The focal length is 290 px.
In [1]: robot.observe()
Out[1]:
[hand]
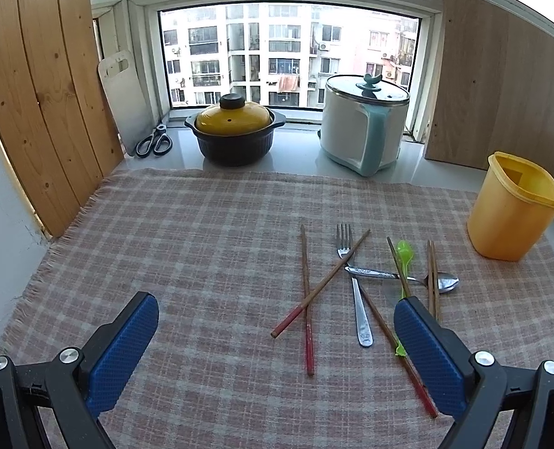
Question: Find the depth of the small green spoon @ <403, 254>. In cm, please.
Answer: 36.0 centimeters.

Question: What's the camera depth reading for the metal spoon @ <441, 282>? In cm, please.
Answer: 33.4 centimeters.

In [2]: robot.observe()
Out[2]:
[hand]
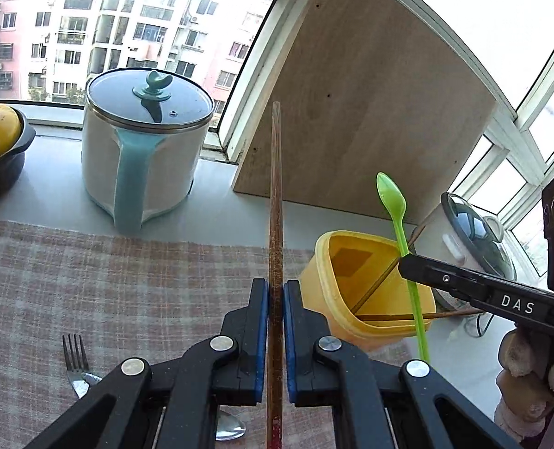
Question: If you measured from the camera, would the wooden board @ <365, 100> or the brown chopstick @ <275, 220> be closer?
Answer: The brown chopstick.

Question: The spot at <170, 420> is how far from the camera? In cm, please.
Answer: 4.9 centimeters.

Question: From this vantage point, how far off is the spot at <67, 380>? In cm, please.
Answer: 18.5 centimeters.

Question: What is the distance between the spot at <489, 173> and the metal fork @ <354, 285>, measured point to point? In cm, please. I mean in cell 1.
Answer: 27.2 centimeters.

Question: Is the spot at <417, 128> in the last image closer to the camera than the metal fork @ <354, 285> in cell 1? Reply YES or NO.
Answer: NO.

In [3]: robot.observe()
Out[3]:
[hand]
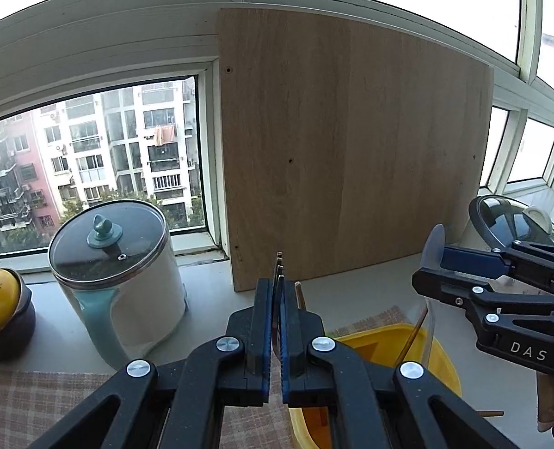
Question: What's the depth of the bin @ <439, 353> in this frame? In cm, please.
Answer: 20.9 centimeters.

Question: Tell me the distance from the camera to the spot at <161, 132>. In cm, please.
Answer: 41.2 centimeters.

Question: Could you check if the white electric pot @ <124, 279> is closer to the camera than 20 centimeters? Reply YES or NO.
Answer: NO.

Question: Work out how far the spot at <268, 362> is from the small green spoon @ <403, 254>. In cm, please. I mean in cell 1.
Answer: 22.5 centimeters.

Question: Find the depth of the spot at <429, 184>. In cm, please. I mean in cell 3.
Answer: 47.0 centimeters.

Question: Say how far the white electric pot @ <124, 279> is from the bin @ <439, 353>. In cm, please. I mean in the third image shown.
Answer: 31.6 centimeters.

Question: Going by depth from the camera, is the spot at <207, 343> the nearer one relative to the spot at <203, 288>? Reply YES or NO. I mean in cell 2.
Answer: YES.

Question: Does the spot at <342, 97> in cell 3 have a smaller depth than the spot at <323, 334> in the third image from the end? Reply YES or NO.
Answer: NO.

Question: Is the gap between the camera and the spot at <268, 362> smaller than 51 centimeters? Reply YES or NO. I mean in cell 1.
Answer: YES.

